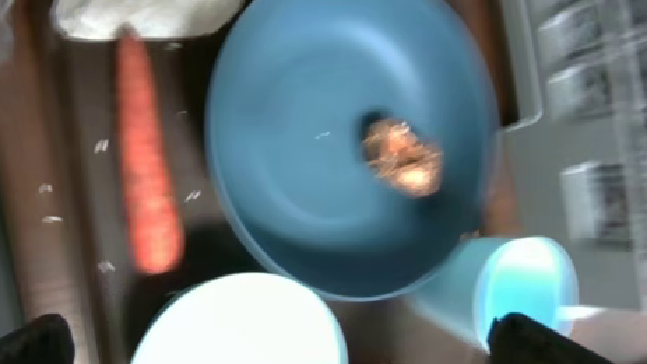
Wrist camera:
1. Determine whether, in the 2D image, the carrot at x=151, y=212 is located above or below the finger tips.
Above.
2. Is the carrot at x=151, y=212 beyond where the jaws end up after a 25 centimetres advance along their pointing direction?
No.
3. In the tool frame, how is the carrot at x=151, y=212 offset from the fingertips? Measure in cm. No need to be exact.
left by 7 / down by 5 / forward by 14
